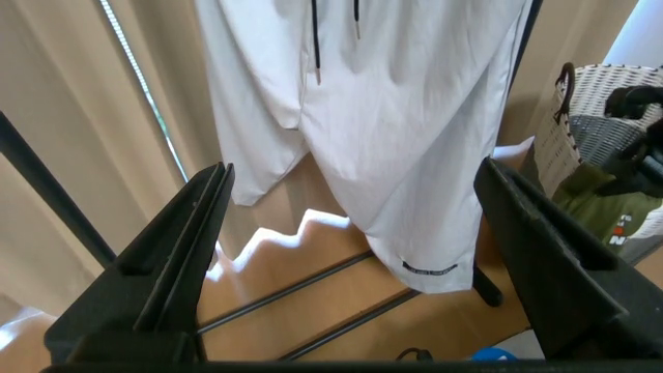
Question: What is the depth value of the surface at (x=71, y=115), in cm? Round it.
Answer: 63 cm.

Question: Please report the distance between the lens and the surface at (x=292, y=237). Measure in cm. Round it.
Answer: 107 cm.

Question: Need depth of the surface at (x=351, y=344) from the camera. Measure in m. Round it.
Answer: 0.86 m.

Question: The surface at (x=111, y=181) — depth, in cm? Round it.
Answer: 75 cm.

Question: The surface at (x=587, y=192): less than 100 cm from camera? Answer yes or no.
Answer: Yes.

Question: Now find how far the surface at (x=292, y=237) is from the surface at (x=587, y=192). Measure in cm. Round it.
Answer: 76 cm.

